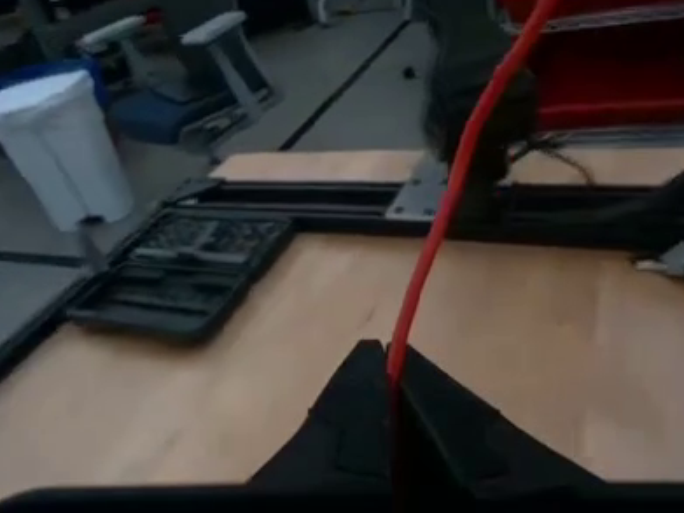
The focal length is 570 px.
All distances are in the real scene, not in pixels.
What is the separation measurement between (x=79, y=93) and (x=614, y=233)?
228.7cm

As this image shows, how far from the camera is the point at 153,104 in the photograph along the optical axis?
2087 mm

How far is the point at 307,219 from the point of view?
59.1cm

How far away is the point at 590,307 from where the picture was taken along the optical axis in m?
0.423

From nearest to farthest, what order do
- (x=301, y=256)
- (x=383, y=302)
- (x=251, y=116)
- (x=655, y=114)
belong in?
(x=383, y=302)
(x=301, y=256)
(x=655, y=114)
(x=251, y=116)

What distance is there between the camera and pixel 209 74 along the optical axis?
2.007m

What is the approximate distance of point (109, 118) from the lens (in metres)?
2.213

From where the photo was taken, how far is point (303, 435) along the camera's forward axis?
6.9 cm

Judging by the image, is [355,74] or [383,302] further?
[355,74]

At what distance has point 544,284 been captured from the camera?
1.492 feet

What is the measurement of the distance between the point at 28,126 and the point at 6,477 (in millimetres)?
2178

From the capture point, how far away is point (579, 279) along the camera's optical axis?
0.450 metres

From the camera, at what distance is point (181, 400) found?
43.3 cm

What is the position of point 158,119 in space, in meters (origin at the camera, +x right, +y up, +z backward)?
(-0.628, 0.465, -1.938)

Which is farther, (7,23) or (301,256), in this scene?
(7,23)

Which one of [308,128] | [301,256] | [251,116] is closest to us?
[301,256]

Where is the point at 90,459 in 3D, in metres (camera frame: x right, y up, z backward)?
(-0.182, -0.147, -0.401)

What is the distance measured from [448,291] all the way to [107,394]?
29.2 cm

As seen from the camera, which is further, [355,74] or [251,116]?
[355,74]

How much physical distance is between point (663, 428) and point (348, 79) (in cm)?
328.6

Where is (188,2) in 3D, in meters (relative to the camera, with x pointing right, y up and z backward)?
(-0.542, 0.890, -2.000)

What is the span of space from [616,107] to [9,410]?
5.322 ft

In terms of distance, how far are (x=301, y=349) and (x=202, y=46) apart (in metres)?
1.605
